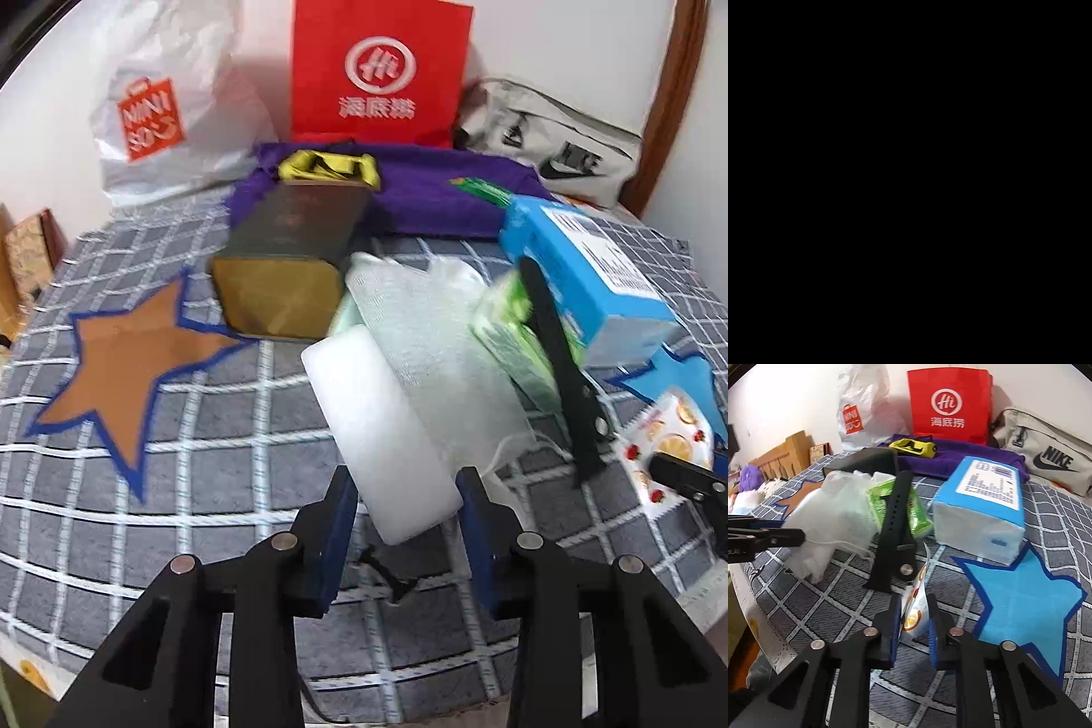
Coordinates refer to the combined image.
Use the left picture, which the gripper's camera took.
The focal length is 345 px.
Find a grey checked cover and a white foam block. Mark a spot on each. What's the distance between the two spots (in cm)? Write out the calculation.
Grey checked cover: pixel (197, 504), depth ≈ 13.8 cm
White foam block: pixel (377, 426), depth ≈ 12.4 cm
Difference across the image ≈ 10.0 cm
Depth difference = 13.8 - 12.4 = 1.4 cm
Total distance = sqrt(difference across the image^2 + depth difference^2) = sqrt(10.0^2 + 1.4^2) = 10.1 cm
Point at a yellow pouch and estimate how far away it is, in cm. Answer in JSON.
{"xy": [327, 165], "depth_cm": 32.4}
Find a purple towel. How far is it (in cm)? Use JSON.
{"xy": [440, 190], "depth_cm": 36.5}
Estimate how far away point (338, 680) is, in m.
0.101
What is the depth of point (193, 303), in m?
0.215
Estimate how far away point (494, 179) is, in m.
0.399
